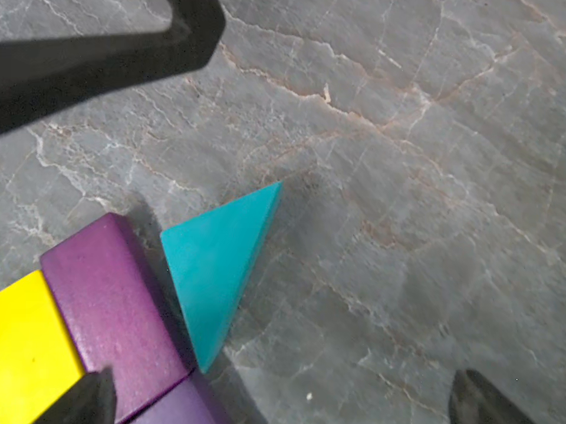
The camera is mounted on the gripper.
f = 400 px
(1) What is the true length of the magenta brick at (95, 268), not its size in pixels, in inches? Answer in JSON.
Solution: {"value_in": 2.3}
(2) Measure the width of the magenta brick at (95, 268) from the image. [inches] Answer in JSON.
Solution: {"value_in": 1.2}
